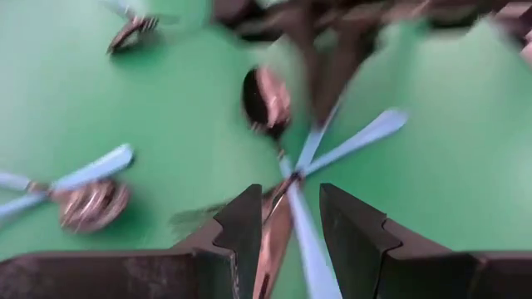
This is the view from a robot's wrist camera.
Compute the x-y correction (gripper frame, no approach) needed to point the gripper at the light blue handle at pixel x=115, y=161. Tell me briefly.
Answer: Move the gripper 131 mm left and 23 mm down.
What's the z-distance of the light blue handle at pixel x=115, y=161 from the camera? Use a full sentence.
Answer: From the lens, the light blue handle at pixel x=115, y=161 is about 210 mm away.
